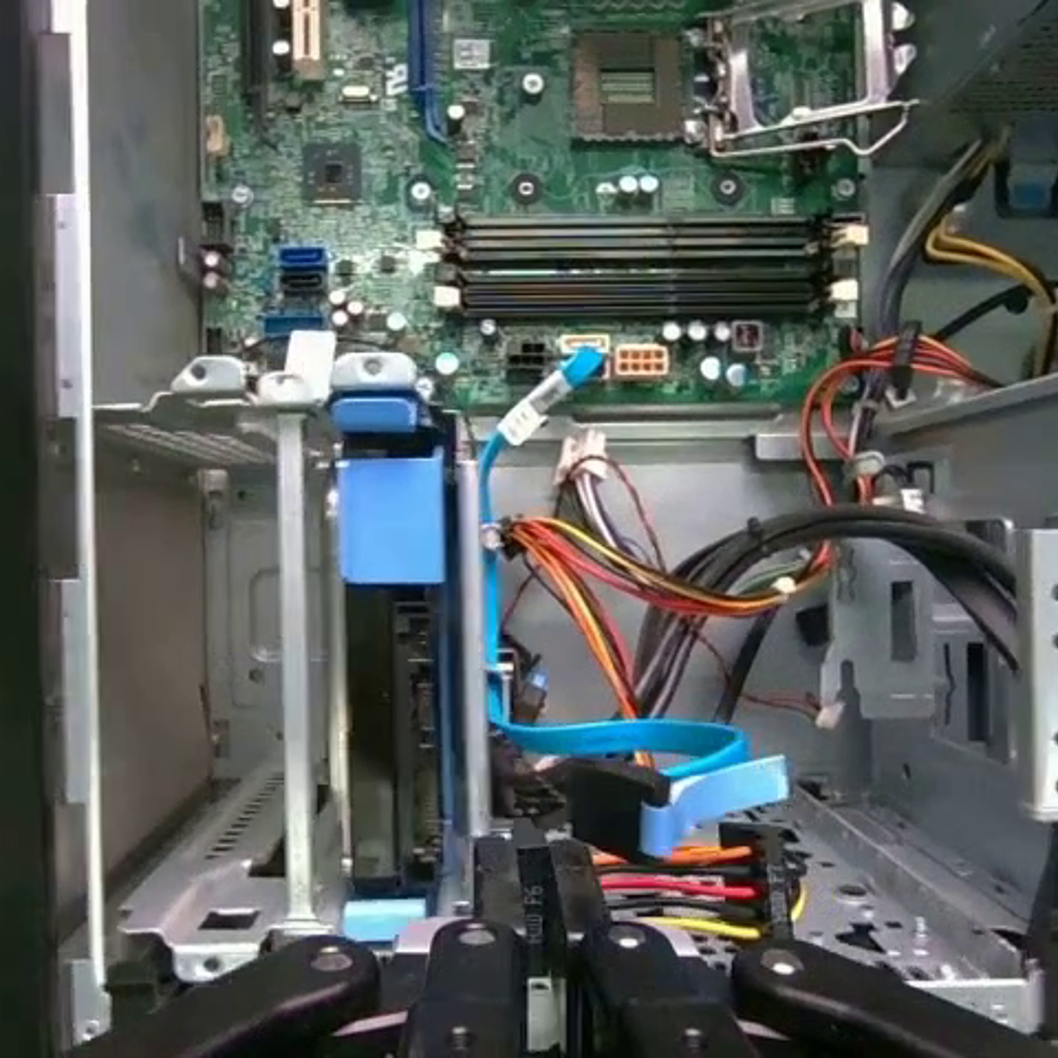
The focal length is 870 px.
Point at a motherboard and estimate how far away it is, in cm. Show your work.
Location: (481, 188)
Edge pixels: (203, 204), (856, 204)
Size in the image = 856 − 203 = 653 px
True size ≈ 24.1 cm
Distance = focal length × true size / size in the image = 870 × 24.1 / 653 = 32.1 cm
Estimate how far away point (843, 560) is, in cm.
28.3
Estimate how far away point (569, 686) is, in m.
0.34
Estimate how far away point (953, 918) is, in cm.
21.2
